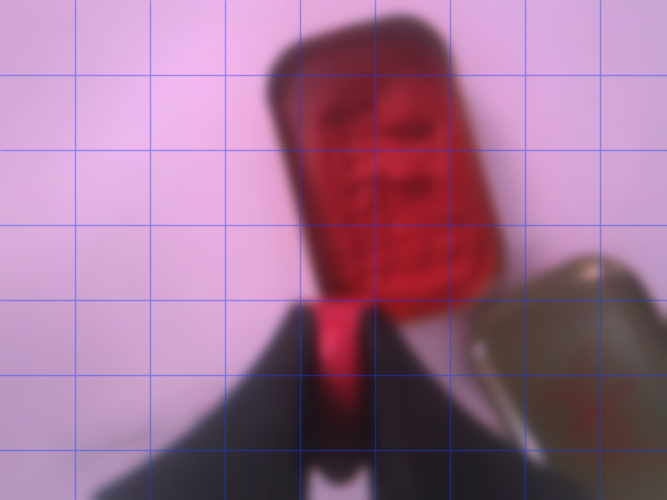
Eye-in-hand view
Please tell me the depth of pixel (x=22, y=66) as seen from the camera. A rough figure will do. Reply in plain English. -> The camera sees pixel (x=22, y=66) at a depth of 10 inches.
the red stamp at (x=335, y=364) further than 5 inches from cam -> no
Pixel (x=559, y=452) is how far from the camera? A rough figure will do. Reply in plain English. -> The scene depth at pixel (x=559, y=452) is 9 inches.
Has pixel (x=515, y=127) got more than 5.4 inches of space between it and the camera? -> yes
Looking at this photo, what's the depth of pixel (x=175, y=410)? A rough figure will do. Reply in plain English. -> The estimated depth of pixel (x=175, y=410) from the camera is 9 inches.
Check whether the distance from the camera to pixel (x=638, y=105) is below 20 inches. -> yes
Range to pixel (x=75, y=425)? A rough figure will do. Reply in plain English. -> From the lens, pixel (x=75, y=425) is about 9 inches away.
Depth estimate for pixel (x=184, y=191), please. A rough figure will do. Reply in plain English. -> Pixel (x=184, y=191) is at a depth of 10 inches.
